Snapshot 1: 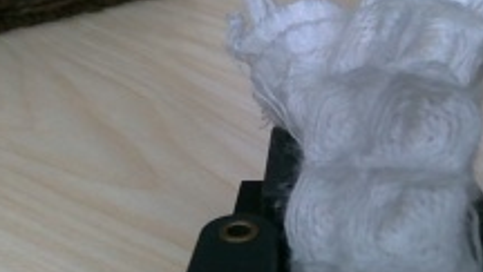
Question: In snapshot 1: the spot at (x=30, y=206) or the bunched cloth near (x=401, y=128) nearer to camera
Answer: the bunched cloth near (x=401, y=128)

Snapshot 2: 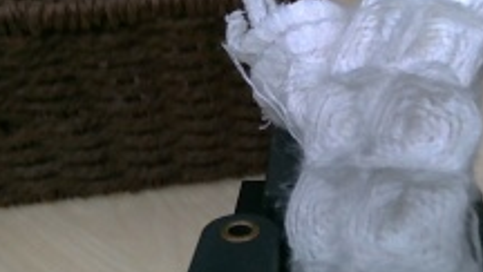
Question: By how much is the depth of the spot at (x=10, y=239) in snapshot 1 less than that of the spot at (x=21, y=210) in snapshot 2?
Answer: 8.5 cm

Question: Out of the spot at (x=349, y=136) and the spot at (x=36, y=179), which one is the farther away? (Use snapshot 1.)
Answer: the spot at (x=36, y=179)

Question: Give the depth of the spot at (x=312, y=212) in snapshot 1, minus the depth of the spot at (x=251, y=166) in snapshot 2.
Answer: -18.7 cm

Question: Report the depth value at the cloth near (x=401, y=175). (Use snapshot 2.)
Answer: 6.6 cm

